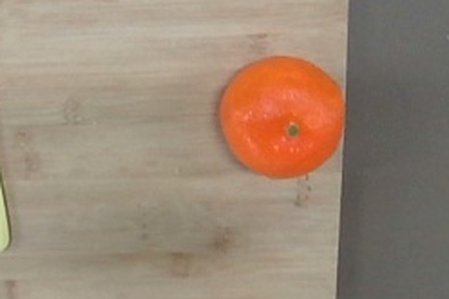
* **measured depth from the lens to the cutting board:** 48.5 cm
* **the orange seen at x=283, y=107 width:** 7.2 cm
